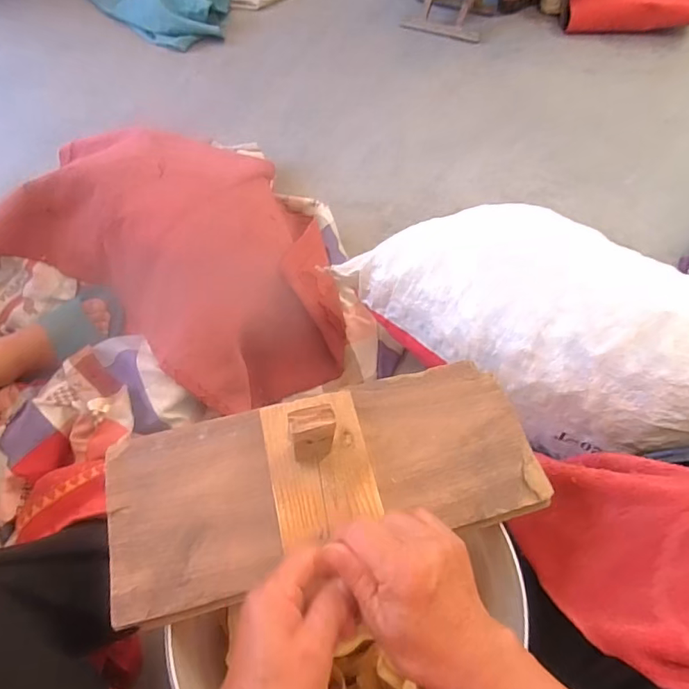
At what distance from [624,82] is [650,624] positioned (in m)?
1.523

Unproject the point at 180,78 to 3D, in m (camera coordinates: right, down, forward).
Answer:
(-0.435, -0.704, 1.345)

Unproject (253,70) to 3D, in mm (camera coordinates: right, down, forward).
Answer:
(-241, -729, 1350)

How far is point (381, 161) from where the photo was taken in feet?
3.828

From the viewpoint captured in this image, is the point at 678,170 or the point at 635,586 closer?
the point at 635,586

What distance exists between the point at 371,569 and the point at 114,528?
0.249 metres

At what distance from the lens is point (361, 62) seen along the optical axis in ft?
4.505

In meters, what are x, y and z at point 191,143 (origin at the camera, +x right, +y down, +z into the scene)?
(-0.268, -0.352, 0.889)

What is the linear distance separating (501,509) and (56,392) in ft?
1.968

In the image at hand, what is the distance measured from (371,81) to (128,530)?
4.130ft

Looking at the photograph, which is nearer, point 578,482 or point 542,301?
point 578,482

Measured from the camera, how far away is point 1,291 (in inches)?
33.42

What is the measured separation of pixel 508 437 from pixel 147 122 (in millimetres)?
1155

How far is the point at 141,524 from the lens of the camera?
44.0 centimetres

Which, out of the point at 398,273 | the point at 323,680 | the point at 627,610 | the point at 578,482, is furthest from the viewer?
the point at 398,273

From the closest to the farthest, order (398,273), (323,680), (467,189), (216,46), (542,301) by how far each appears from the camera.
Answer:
(323,680), (542,301), (398,273), (467,189), (216,46)

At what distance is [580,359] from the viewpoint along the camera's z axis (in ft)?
2.027

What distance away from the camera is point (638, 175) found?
3.922 ft

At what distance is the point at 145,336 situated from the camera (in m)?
0.767

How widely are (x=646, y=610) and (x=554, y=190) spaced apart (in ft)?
3.197

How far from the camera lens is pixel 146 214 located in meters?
0.752

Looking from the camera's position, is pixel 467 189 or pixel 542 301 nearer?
pixel 542 301

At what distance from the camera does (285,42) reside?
4.652ft
